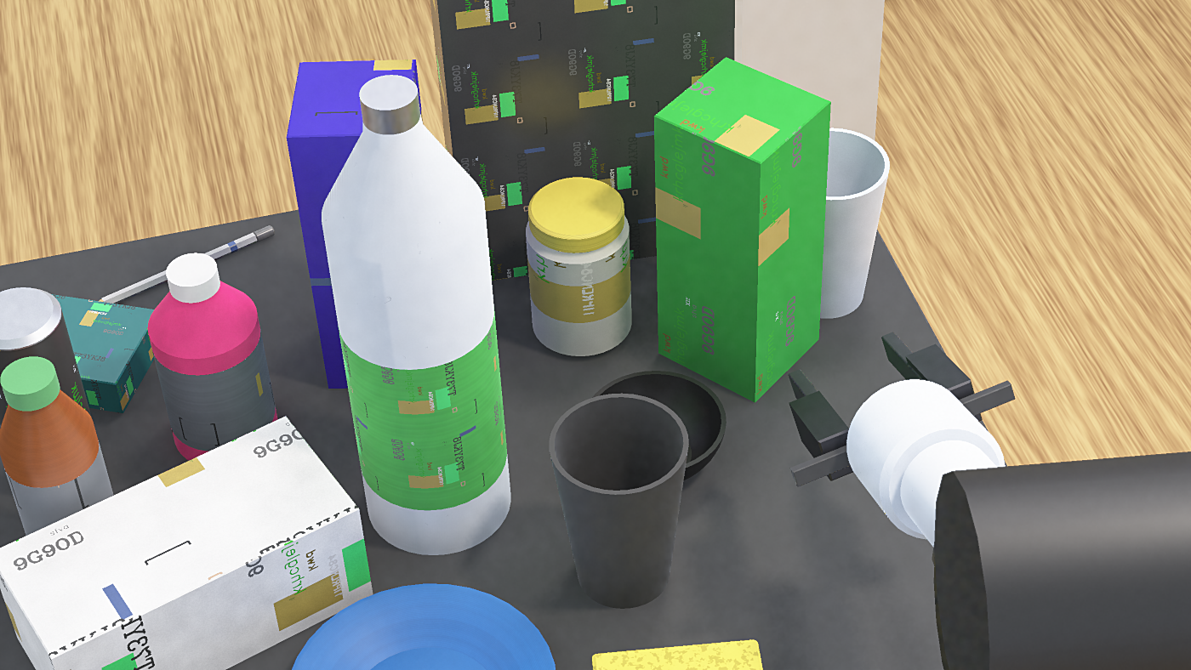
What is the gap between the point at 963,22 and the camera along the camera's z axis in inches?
115.07

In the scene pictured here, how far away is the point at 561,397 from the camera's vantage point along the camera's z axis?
1.378 m

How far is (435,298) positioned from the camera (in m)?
1.147

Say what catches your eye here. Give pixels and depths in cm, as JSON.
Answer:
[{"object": "pencil", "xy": [214, 253], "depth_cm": 148.2}]

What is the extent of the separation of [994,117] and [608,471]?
163.9 cm

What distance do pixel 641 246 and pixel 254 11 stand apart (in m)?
1.663

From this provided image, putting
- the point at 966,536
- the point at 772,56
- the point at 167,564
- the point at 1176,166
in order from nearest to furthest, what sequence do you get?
the point at 966,536
the point at 167,564
the point at 772,56
the point at 1176,166

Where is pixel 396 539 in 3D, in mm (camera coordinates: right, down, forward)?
(-119, 122, 1284)

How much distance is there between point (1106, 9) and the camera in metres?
2.933

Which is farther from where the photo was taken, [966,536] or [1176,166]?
[1176,166]

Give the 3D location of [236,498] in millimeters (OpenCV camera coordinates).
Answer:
(-203, 93, 1219)

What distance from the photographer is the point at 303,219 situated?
1.292 meters

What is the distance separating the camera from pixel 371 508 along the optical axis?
1.288 metres

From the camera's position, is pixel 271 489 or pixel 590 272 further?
pixel 590 272

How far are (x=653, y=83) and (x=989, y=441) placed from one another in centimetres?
40.4

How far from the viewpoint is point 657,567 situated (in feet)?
4.037

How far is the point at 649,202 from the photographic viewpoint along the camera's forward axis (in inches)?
56.70

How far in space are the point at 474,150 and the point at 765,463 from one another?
0.903ft
